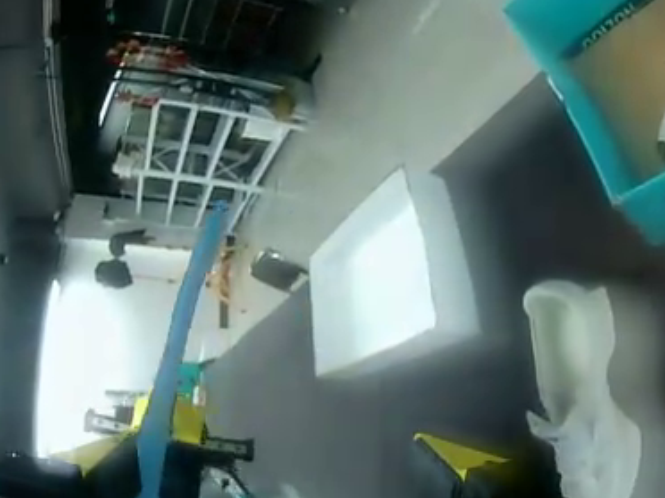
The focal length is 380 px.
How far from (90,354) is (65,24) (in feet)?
12.552

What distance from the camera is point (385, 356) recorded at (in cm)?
62.6

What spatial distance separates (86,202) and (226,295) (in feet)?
8.136

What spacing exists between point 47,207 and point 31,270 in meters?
0.914

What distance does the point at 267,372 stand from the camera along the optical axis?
1.332m

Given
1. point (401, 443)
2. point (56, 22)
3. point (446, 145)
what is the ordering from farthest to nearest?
point (56, 22) → point (446, 145) → point (401, 443)

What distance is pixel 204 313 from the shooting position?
4693mm

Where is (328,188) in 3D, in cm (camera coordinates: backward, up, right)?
(-290.2, 47.0, -2.9)

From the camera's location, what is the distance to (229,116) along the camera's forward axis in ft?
11.325

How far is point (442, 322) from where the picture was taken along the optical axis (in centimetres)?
50.3

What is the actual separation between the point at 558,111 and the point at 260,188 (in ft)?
13.600

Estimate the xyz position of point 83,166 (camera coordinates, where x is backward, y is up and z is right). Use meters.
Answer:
(-4.508, 1.322, -3.508)

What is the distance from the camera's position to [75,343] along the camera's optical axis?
12.286 ft

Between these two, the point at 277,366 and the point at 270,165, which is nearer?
the point at 277,366

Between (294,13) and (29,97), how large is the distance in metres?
3.302

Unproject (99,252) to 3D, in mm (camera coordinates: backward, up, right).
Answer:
(-4359, 36, -3085)

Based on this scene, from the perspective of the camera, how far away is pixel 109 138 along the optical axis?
15.411 ft

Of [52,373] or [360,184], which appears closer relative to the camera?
[360,184]

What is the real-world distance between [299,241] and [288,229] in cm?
33.1

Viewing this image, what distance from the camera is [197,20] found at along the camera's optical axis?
4381 mm

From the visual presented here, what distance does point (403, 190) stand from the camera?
24.21 inches

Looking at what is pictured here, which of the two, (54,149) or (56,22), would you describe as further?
(54,149)

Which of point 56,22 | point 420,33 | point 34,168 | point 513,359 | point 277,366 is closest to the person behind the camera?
point 513,359
